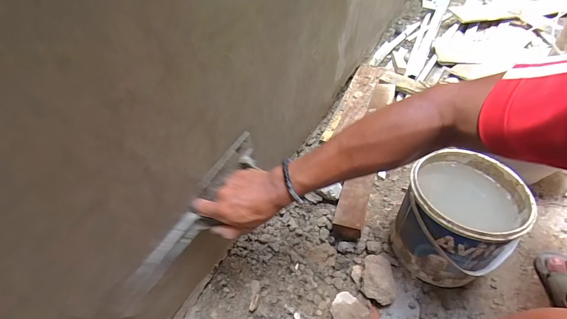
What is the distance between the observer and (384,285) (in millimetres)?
537

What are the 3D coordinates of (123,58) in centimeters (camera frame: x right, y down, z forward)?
(-13.5, -8.5, 26.0)

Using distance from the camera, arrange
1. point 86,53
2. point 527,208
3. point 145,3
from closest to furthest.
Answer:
point 86,53 < point 145,3 < point 527,208

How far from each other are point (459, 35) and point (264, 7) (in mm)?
947

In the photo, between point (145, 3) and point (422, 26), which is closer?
point (145, 3)

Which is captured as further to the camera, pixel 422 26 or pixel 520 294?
pixel 422 26

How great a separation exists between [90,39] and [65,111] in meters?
0.057

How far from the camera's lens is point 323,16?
0.592m

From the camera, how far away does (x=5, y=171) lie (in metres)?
0.212

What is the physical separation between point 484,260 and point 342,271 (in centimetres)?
24.0

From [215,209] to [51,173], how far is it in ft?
0.677

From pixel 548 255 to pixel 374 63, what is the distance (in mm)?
687

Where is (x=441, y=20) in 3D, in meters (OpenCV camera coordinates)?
(0.606, -0.534, 1.178)

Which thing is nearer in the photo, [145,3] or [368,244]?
[145,3]

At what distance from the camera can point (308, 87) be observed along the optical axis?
2.172 ft

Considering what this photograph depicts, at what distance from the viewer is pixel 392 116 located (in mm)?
359

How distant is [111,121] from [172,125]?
8.0cm

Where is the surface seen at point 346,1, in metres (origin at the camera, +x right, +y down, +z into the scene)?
(0.139, -0.349, 0.681)

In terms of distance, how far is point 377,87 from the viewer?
0.885m

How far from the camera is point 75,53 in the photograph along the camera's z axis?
224 millimetres

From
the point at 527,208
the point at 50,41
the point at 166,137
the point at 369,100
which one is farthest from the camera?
the point at 369,100

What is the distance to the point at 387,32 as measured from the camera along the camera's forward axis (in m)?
1.157

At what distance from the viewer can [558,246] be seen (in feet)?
2.019
